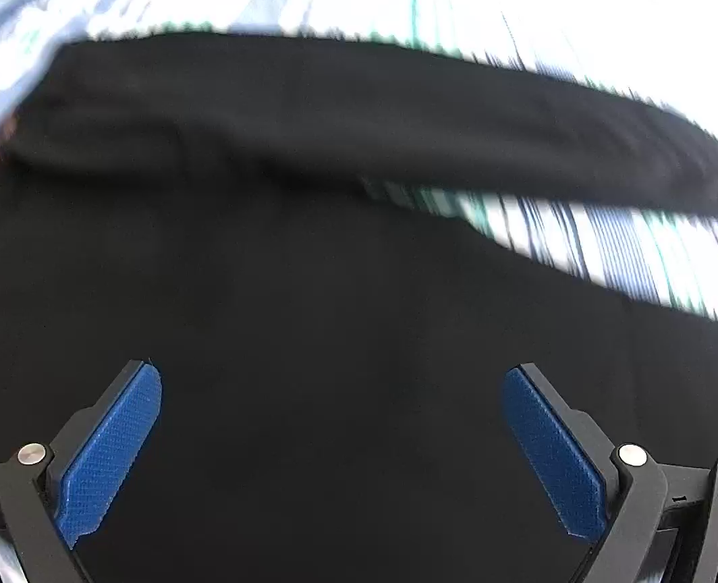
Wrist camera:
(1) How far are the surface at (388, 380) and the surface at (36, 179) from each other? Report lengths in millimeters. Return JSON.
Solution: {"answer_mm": 245}
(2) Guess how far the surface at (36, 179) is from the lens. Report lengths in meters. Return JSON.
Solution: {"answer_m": 0.201}
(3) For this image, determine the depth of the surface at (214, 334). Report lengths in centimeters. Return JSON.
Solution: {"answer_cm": 17.6}
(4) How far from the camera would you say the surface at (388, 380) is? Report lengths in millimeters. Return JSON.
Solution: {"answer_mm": 178}
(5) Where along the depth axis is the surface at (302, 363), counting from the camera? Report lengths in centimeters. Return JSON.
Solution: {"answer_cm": 17.6}
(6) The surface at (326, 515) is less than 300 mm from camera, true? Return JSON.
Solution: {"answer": true}
